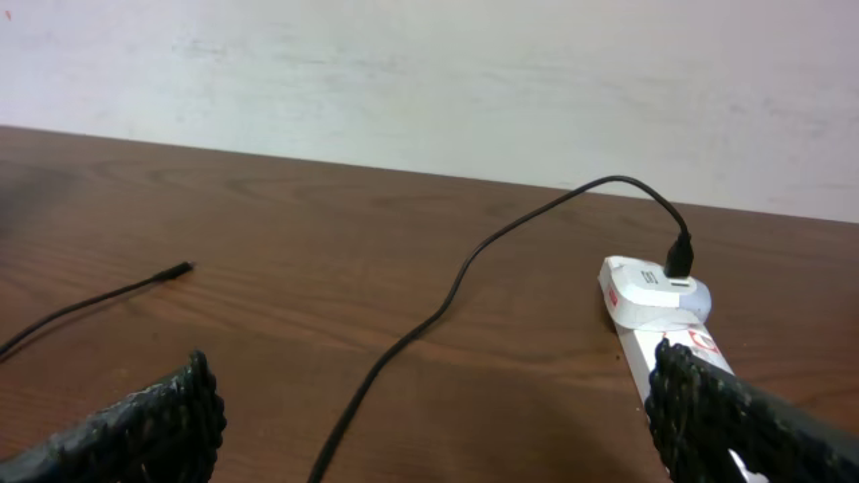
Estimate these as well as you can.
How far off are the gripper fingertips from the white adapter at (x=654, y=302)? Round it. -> About 27 cm.
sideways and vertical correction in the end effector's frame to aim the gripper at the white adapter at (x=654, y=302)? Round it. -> Right 16 cm, down 10 cm.
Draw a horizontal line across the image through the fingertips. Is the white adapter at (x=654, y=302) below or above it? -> Above.
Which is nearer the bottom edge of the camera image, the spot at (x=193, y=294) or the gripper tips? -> The gripper tips.
